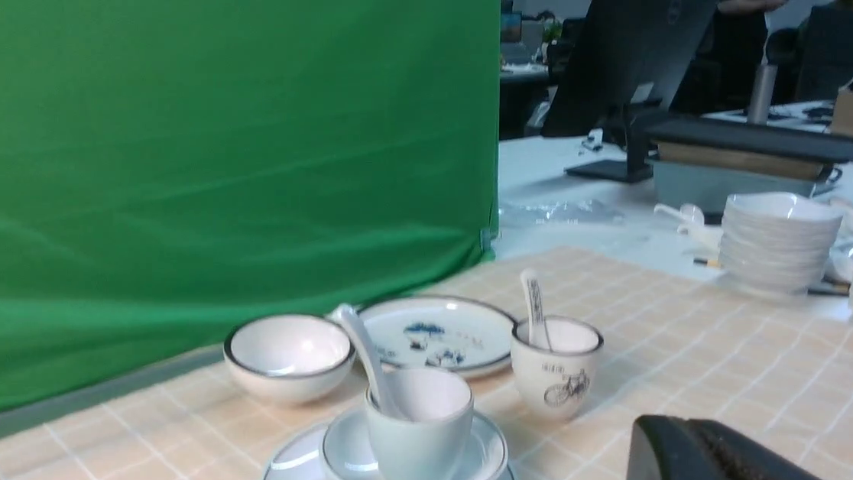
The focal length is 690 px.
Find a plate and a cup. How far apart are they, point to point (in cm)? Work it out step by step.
Plate: pixel (432, 331), depth ≈ 75.8 cm
Cup: pixel (419, 440), depth ≈ 43.9 cm
Gap across the image ≈ 4.9 cm
Depth gap = 75.8 - 43.9 = 31.9 cm
Straight-line distance = √(gap across the image² + depth gap²) = √(4.9² + 31.9²) = 32.3 cm
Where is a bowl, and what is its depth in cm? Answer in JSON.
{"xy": [290, 354], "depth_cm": 63.9}
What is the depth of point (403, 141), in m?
0.832
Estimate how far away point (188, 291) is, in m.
0.690
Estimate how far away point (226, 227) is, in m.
0.702
